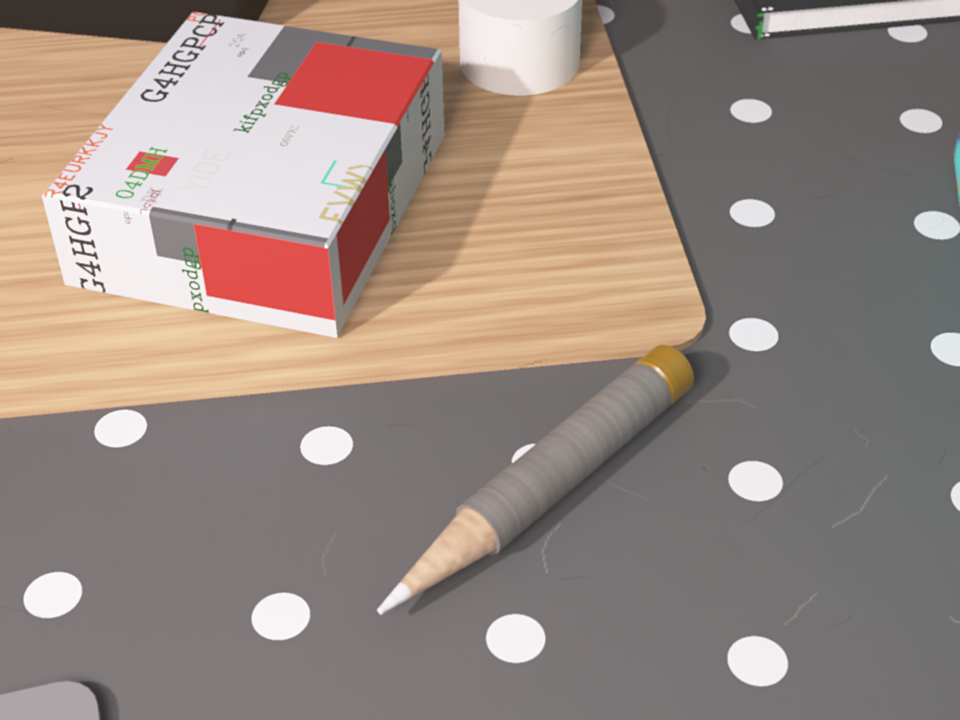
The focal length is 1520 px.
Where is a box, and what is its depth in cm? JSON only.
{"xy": [251, 172], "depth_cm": 35.9}
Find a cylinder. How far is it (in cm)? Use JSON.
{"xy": [520, 44], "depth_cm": 42.1}
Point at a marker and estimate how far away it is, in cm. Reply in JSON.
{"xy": [550, 469], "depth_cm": 31.6}
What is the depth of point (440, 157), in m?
0.411
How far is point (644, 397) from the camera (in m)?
0.332
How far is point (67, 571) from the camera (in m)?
0.312
